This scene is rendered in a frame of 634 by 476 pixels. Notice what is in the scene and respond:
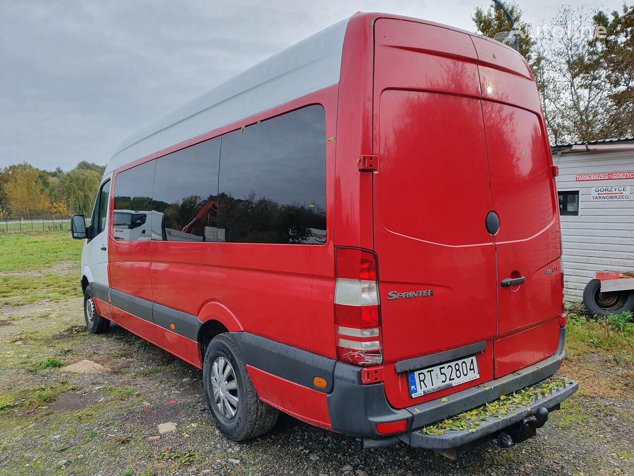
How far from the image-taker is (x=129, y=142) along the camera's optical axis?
5.21 meters

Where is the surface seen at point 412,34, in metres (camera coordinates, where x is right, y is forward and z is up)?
(0.53, 2.34, 1.11)

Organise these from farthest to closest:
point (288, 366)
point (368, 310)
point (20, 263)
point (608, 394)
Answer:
1. point (20, 263)
2. point (608, 394)
3. point (288, 366)
4. point (368, 310)

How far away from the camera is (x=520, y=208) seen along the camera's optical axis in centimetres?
274

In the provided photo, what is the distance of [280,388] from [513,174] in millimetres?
1984

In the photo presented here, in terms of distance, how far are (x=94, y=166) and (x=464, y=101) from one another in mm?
80718

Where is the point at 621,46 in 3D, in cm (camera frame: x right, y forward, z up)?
(1204, 1688, 757)

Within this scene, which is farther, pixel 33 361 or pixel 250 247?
pixel 33 361

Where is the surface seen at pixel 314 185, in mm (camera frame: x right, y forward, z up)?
(-15, 2398, 294)

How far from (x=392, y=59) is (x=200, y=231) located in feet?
6.62

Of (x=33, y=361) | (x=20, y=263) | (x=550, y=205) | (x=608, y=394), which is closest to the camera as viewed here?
(x=550, y=205)

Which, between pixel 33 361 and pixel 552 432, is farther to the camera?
pixel 33 361

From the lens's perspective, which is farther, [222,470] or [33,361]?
[33,361]

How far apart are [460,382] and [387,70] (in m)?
1.76

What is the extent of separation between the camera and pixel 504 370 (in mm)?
2652

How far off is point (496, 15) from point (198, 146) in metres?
20.8

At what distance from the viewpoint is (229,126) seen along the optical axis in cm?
321

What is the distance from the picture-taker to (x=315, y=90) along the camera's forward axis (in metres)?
2.43

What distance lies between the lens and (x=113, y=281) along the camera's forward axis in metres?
5.34

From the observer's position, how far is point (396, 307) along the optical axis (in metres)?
2.19

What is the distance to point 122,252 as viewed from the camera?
16.5 feet

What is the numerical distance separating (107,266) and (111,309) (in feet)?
1.83

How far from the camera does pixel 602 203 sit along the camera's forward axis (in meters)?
7.59
